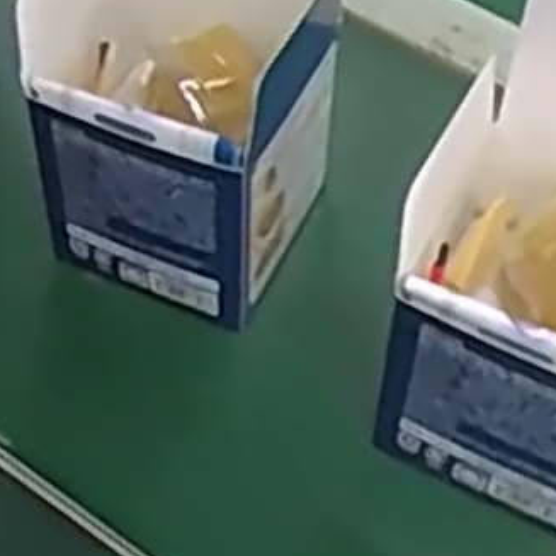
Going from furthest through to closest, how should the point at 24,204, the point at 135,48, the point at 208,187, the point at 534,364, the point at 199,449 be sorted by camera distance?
the point at 199,449 → the point at 24,204 → the point at 135,48 → the point at 208,187 → the point at 534,364

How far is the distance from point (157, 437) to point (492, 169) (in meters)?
0.234

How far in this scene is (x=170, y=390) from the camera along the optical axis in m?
0.595

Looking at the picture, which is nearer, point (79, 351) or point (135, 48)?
point (135, 48)

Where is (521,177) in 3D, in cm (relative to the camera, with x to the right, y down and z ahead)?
(8.4, -3.5, 44.8)

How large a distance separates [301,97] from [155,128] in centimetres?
5.5

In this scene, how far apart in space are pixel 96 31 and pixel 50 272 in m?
0.137

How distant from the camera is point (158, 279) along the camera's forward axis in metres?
0.486

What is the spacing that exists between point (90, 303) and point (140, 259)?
0.307 feet

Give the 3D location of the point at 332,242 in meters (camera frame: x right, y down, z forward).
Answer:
(0.024, -0.016, 0.581)

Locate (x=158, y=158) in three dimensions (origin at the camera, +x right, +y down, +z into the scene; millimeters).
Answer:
(-39, -39, 430)

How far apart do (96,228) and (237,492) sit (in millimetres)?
195

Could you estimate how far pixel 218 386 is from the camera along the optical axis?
0.596 metres

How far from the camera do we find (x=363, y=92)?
22.13 inches

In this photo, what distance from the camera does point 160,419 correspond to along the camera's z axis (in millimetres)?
602

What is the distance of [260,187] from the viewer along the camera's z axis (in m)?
0.443

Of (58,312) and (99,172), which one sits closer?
(99,172)

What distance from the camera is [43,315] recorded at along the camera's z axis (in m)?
0.569

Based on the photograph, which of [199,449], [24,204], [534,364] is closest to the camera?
[534,364]

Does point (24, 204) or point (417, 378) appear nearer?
point (417, 378)

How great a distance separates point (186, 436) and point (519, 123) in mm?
246

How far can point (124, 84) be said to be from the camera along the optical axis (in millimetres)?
469

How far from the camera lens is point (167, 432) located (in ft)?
1.988
